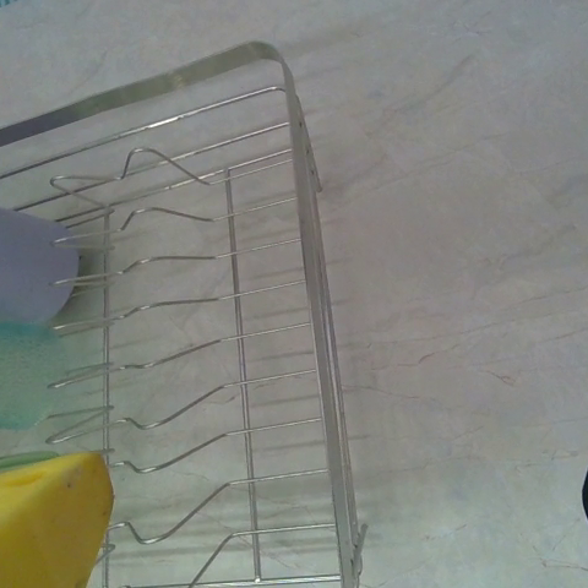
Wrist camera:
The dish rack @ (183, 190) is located 35 cm from the end effector's fingertips.
